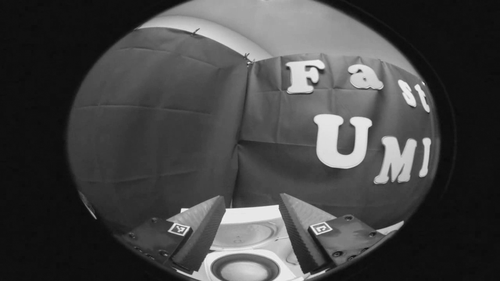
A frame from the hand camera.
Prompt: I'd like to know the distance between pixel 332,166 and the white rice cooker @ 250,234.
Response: 0.61 m

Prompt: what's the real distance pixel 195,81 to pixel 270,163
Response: 0.77 m

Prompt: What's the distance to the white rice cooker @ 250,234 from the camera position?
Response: 0.24 m

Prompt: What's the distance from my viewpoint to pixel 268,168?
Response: 0.81 m

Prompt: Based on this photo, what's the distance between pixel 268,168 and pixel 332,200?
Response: 0.50 m

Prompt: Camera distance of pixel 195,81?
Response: 0.63 m

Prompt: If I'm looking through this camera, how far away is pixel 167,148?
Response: 0.57 m

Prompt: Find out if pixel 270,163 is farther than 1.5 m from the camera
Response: No

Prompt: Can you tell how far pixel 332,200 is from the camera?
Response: 0.57 m

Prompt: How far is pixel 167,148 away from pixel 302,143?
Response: 0.77 m

